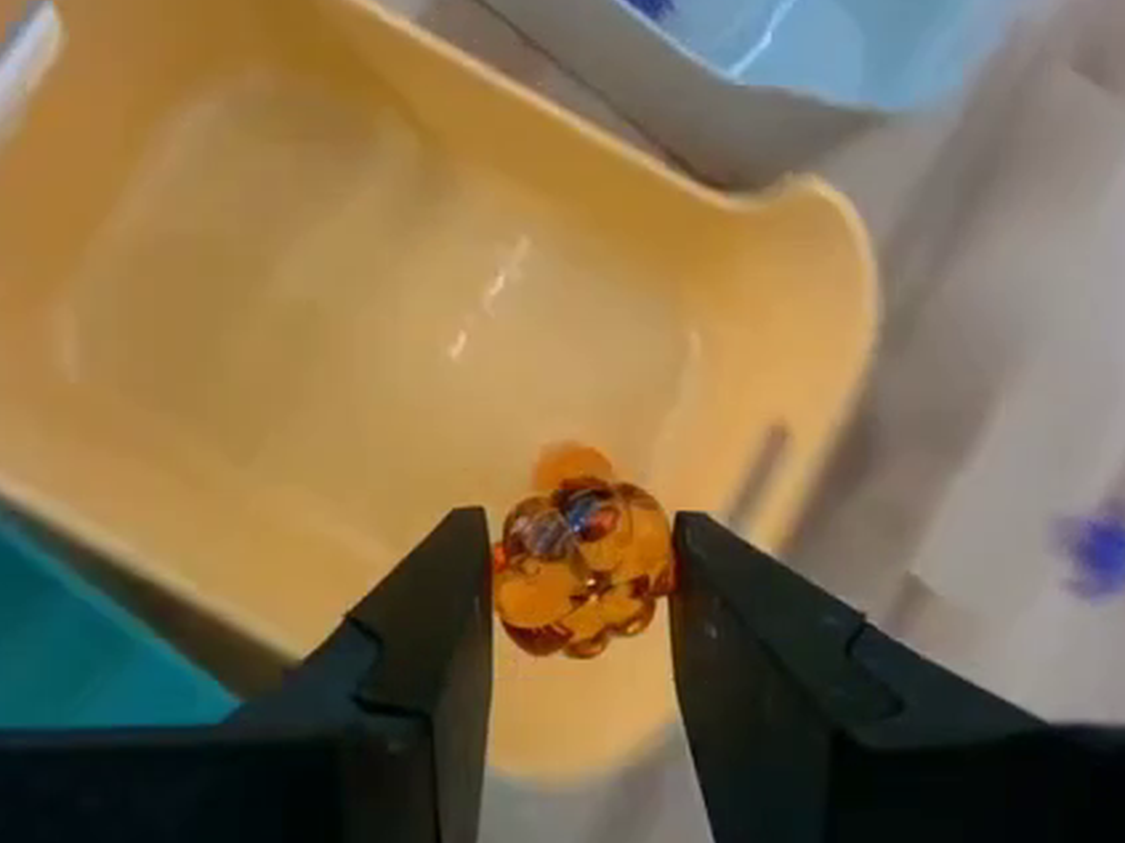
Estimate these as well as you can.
From this photo, how wide is the orange pumpkin at (578,567)? Answer in a sentence.
=> The width across the orange pumpkin at (578,567) works out to 2.0 cm.
Which of the orange pumpkin at (578,567) and the orange bin at (176,315) is the camera farther from? Answer in a sentence.
=> Between the orange bin at (176,315) and the orange pumpkin at (578,567), the one that lies farther from the camera is the orange bin.
